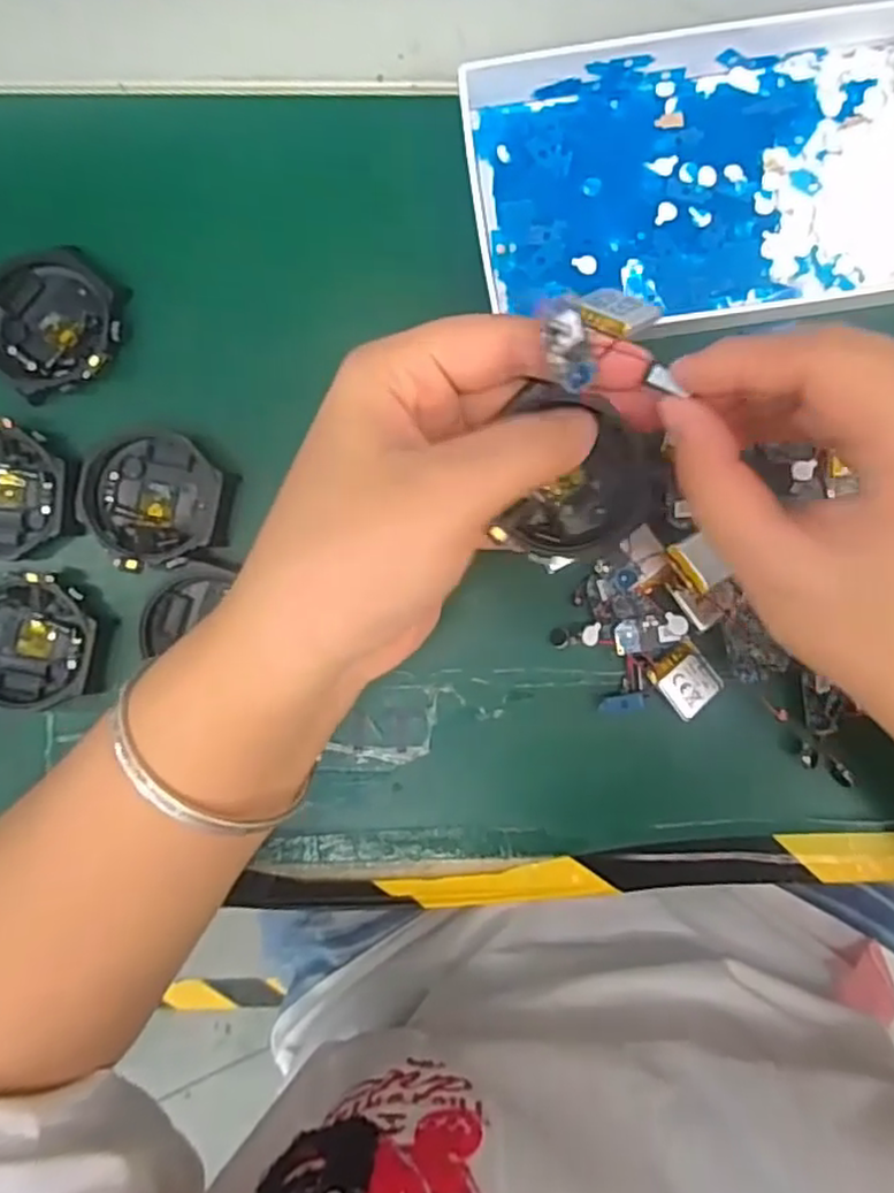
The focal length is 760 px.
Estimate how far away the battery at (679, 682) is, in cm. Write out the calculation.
Opposite edges: (655, 659), (701, 713)
True size ~ 2.6 cm
Size in pixels = sqrt((701 - 655)**2 + (713 - 659)**2) = 71 px
Depth = focal length * true size / size in pixels = 760 * 2.6 / 71 = 27.8 cm
